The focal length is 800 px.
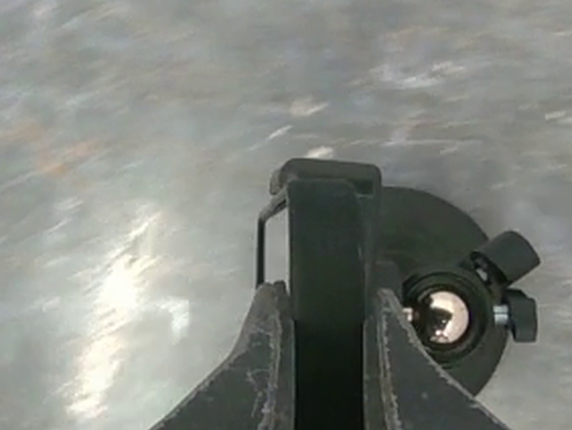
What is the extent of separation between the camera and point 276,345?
11.1 centimetres

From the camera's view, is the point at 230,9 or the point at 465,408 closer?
the point at 465,408

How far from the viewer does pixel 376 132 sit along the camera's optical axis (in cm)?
39.0

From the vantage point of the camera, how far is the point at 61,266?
0.404 m

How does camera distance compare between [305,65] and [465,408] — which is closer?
[465,408]

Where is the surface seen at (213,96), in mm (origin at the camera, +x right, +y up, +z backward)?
(-35, 60, -401)

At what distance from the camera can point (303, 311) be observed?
0.124 metres

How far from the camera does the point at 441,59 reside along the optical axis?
1.274 feet

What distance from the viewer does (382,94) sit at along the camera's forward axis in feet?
1.282

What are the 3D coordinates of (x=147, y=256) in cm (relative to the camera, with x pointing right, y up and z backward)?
(-6.8, -2.0, -39.9)

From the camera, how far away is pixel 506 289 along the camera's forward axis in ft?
1.160

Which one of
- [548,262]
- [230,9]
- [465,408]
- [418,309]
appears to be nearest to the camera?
[465,408]

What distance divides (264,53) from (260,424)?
0.331 m

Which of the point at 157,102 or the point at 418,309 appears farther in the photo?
the point at 157,102

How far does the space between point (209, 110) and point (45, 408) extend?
167 mm

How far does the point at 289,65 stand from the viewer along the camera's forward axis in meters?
0.397

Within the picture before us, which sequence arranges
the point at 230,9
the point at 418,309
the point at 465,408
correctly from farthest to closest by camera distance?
the point at 230,9 → the point at 418,309 → the point at 465,408

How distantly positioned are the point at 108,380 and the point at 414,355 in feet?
1.035

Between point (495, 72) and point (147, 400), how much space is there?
0.771 ft

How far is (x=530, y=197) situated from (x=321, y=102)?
0.113m

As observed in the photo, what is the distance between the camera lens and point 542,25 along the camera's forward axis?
384 mm

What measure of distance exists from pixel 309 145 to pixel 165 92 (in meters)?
0.078

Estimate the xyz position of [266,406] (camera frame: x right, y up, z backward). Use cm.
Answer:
(-0.2, -2.2, -9.1)
